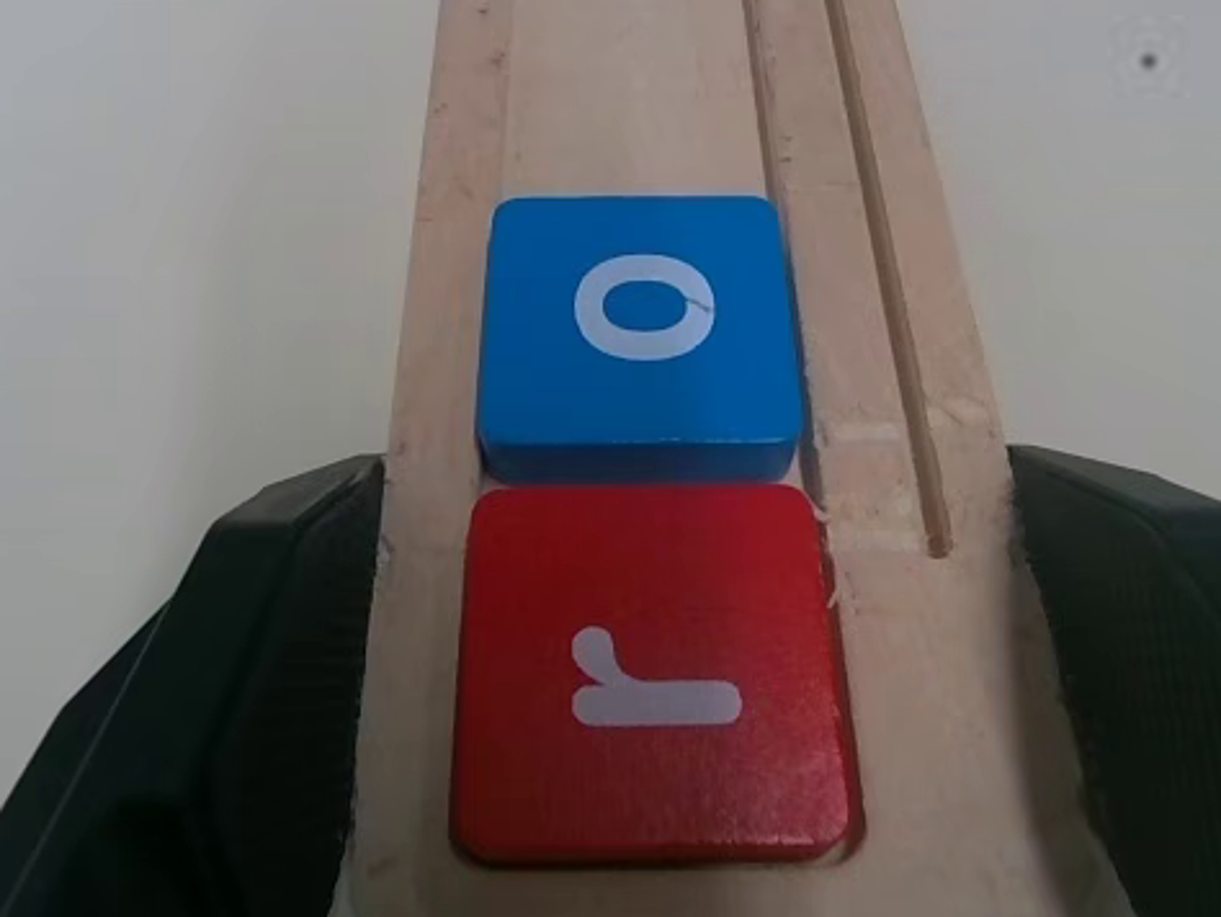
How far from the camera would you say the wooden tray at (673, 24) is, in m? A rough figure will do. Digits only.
0.13

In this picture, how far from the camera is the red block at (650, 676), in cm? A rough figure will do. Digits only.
8

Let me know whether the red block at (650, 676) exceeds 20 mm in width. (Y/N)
Y

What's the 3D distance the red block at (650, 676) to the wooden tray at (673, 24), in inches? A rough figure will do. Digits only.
3

